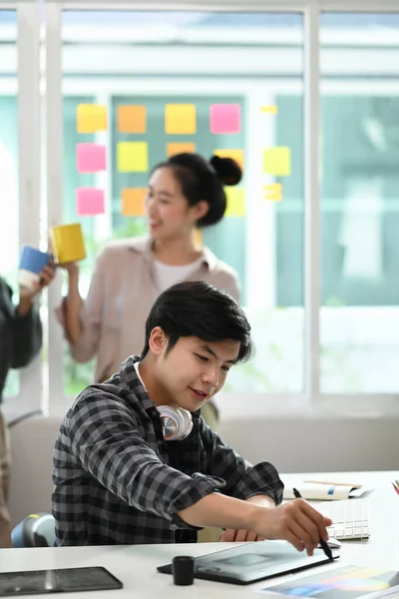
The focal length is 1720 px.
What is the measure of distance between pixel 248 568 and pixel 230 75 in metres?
4.60

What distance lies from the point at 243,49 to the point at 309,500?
347cm

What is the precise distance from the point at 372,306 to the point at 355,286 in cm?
12

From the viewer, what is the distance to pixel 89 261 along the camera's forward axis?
698cm

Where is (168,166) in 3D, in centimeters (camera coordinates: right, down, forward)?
(-12, -50, 643)

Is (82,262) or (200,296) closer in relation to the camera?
(200,296)

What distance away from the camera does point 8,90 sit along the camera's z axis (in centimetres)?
692

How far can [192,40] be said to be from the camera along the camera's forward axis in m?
7.03

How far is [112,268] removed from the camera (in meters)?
6.57

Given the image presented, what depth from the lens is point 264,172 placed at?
713 centimetres

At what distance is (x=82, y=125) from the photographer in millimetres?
6961

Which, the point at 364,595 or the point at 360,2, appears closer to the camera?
the point at 364,595

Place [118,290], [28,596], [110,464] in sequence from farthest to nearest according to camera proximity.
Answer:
[118,290] → [110,464] → [28,596]

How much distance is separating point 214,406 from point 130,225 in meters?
0.98

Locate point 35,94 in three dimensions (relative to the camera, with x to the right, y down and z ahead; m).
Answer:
(-0.65, -0.82, 6.84)

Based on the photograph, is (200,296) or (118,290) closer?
(200,296)

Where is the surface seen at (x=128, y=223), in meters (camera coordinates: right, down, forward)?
(-0.29, -0.31, 6.98)

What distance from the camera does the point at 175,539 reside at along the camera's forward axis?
3343 mm

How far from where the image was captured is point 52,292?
6846 mm

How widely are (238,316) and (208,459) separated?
1.91ft

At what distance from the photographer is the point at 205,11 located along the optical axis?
7030 mm

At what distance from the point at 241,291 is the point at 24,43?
1.35 metres

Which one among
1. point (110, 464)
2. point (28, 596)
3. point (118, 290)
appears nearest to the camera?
point (28, 596)
